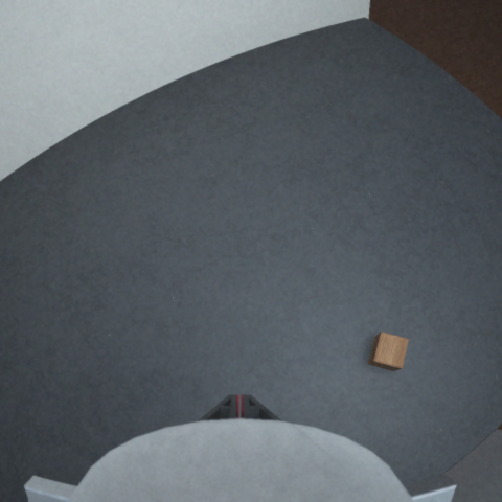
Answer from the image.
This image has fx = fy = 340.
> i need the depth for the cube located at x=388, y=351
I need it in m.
0.310
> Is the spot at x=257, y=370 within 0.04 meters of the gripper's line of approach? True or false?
False.
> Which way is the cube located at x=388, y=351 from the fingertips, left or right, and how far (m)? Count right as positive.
+0.149
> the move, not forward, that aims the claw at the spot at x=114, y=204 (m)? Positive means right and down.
[-0.185, -0.137]
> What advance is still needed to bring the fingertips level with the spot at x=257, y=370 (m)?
0.217
